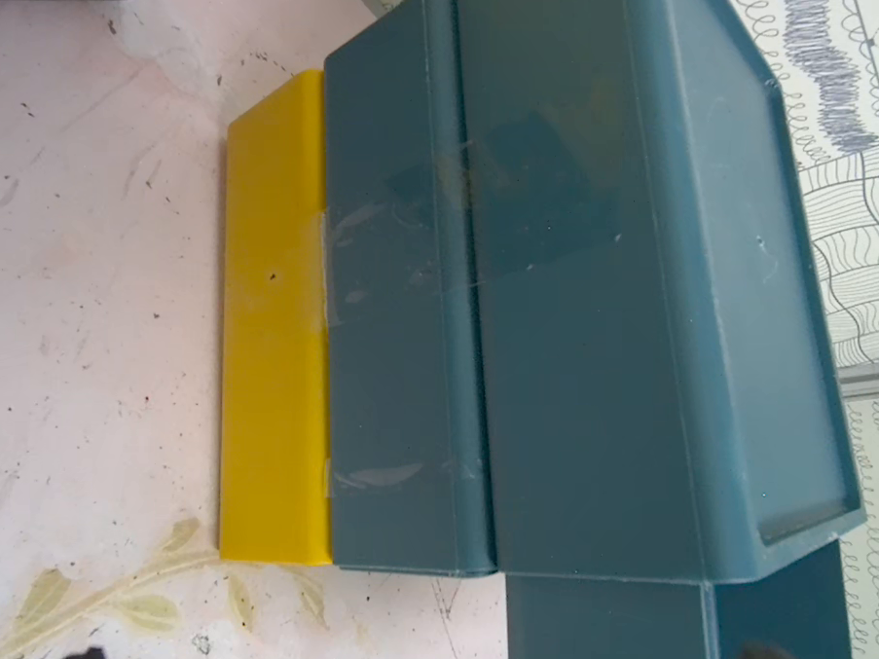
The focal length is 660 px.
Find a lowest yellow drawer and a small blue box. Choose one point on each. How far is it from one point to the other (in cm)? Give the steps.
Lowest yellow drawer: pixel (275, 410), depth ≈ 27.4 cm
Small blue box: pixel (665, 414), depth ≈ 17.0 cm
Offset in the image plane ≈ 12.4 cm
Depth offset = 27.4 - 17.0 = 10.4 cm
Distance = √(offset in the image plane² + depth offset²) = √(12.4² + 10.4²) = 16.2 cm
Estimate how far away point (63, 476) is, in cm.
25.6
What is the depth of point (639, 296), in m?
0.179
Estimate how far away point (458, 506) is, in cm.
20.6
